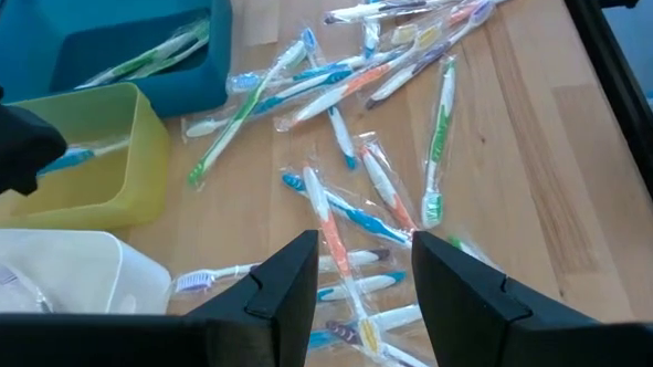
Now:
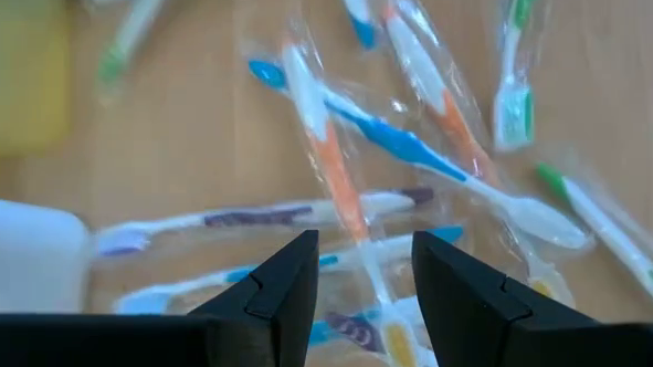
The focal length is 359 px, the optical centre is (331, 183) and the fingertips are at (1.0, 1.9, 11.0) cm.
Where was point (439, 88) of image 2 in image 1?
[392, 193]
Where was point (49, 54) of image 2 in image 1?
[160, 165]
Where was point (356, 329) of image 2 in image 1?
[344, 331]
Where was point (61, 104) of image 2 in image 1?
[161, 194]
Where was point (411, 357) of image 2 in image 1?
[377, 346]
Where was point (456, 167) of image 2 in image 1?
[400, 236]
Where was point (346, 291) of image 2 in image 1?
[339, 311]
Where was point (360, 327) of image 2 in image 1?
[347, 330]
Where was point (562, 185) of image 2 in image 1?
[460, 247]
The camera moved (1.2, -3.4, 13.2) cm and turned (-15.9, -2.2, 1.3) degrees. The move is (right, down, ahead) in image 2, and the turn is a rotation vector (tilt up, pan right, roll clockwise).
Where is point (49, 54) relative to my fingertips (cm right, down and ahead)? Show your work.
Match in image 1: (160, 165)
Lens distortion: small
With the camera's turn undone = (160, 165) rotated by (15.9, 2.2, -1.3) degrees = (167, 66)
Disparity in x = 167 - 49 = 118 px
Pixels from centre = 167 - 331 = -164 px
Depth = (focal length * move right - pixels from centre * move ahead) / disparity = (359 * 1.2 - (-164) * 13.2) / 118 = (430.8 - (-2164.8)) / 118 = 2595.6 / 118 = 22.0 cm
Right of the camera: about -17.6 cm
Down from the camera: about -8.0 cm
Offset = (right, down, depth) - fingertips = (-17.6, -8.0, 22.0) - (1.0, 1.9, 11.0) = (-18.6, -9.9, 11.0) cm
Between the fingers? no
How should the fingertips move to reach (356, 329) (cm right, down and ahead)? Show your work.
Match in image 1: (344, 331)
Lens distortion: small
With the camera's turn undone = (344, 331) rotated by (15.9, 2.2, -1.3) degrees = (359, 224)
Disparity in y = 224 - 329 = -105 px
Pixels from centre = 224 - 183 = 41 px
Depth = (focal length * move down - pixels from centre * move ahead) / disparity = (359 * (-3.4) - 41 * 13.2) / (-105) = (-1220.6 - 541.2) / (-105) = -1761.8 / (-105) = 16.8 cm
Right of the camera = (x - centre x) * depth / focal length = (356 - 331) * 16.8 / 359 = 1.2 cm
Down from the camera = (y - centre y) * depth / focal length = (329 - 183) * 16.8 / 359 = 6.8 cm
Offset = (right, down, depth) - fingertips = (1.2, 6.8, 16.8) - (1.0, 1.9, 11.0) = (0.2, 4.9, 5.8) cm
Between the fingers? no
